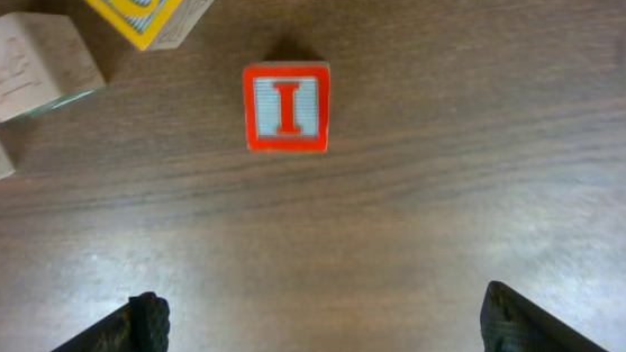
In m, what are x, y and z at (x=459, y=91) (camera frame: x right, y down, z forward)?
(0.062, -0.036, 0.156)

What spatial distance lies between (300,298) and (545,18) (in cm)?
17.1

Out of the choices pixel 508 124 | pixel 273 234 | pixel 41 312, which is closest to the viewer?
pixel 508 124

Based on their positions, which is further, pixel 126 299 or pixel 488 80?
pixel 126 299

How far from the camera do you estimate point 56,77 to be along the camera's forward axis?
0.434 ft

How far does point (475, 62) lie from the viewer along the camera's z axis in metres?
0.151

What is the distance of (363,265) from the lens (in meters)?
0.188

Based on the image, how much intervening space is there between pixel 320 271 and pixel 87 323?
14.2 centimetres

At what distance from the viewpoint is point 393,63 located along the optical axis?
0.153m

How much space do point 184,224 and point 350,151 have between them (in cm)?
9.1

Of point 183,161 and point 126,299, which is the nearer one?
point 183,161

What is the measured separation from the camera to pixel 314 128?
0.435 feet

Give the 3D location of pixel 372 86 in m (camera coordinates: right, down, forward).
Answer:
(0.026, -0.038, 0.157)

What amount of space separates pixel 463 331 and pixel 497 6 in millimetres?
164

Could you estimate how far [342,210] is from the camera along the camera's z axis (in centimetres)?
17.8

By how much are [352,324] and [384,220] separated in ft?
0.217

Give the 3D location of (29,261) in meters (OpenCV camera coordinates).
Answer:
(-0.154, 0.046, 0.196)

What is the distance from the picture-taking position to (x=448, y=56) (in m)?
0.151

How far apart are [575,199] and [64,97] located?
22.5cm

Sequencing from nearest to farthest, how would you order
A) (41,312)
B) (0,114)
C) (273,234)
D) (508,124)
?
(0,114) → (508,124) → (273,234) → (41,312)

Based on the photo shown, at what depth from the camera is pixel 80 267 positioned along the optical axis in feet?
0.642

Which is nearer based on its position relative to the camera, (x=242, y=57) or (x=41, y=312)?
(x=242, y=57)

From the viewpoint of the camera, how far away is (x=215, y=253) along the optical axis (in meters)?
0.189
